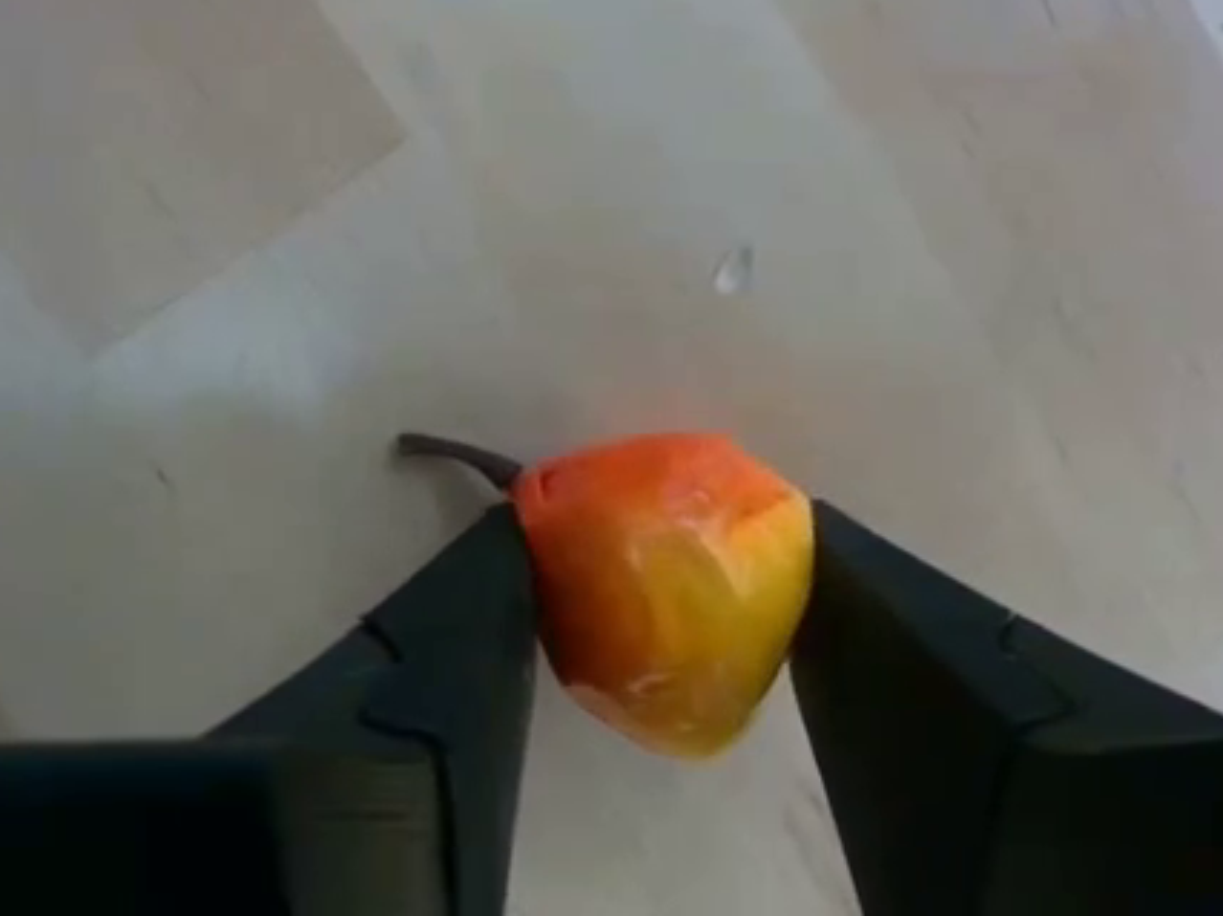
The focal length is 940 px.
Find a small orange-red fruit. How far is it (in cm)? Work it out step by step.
Position in the image: (667, 587)
Endpoints: (605, 443), (605, 722)
Span in pixels = 722 - 443 = 279 px
Actual span ≈ 2.8 cm
Distance = focal length * actual span / span in pixels = 940 * 2.8 / 279 = 9.4 cm
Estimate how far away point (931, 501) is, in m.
0.118
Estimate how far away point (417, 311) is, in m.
0.108
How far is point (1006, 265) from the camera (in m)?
0.116
